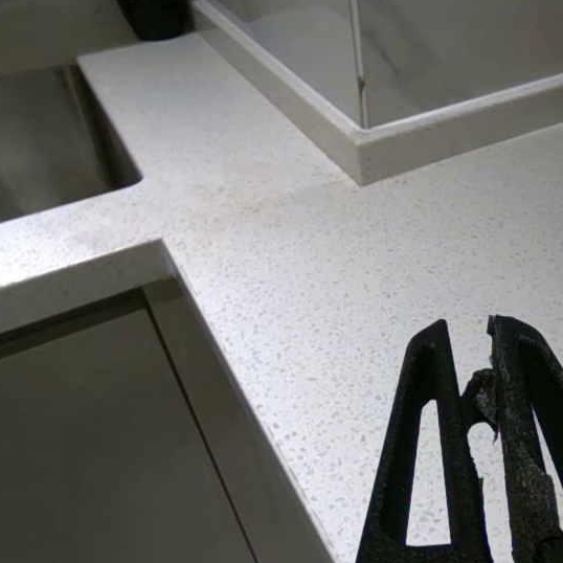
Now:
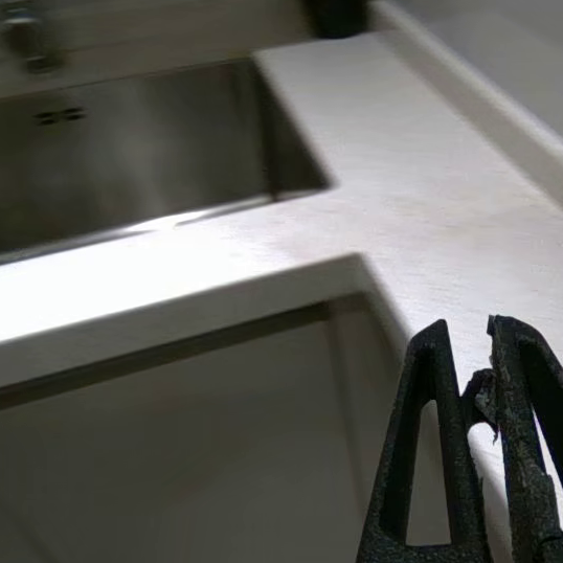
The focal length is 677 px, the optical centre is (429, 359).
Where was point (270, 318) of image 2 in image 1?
[83, 311]
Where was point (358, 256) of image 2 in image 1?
[158, 244]
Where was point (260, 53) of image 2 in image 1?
[83, 58]
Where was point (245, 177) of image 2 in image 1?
[85, 180]
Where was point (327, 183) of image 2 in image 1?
[140, 178]
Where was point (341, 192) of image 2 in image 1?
[146, 184]
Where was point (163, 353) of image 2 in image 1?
out of view
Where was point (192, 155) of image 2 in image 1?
[26, 165]
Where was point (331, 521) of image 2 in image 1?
[195, 510]
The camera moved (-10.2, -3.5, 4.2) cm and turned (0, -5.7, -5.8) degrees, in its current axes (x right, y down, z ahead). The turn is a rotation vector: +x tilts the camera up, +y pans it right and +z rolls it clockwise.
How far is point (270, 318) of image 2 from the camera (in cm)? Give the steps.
Match in image 1: (83, 311)
Lens distortion: small
Without the rotation = (83, 311) rotated by (0, 5.7, 5.8) degrees = (170, 283)
Disparity in x = 170 - 270 = -100 px
Pixels from centre = 170 - 429 = -259 px
Depth = (focal length · move right - pixels from centre · move ahead) / disparity = (677 · (-10.2) - (-259) · 4.2) / (-100) = (-6905.4 - (-1087.8)) / (-100) = -5817.6 / (-100) = 58.2 cm
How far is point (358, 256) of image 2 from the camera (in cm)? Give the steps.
Match in image 1: (158, 244)
Lens distortion: small
Without the rotation = (158, 244) rotated by (0, 5.7, 5.8) degrees = (246, 225)
Disparity in x = 246 - 358 = -112 px
Pixels from centre = 246 - 429 = -183 px
Depth = (focal length · move right - pixels from centre · move ahead) / disparity = (677 · (-10.2) - (-183) · 4.2) / (-112) = (-6905.4 - (-768.6)) / (-112) = -6136.8 / (-112) = 54.8 cm
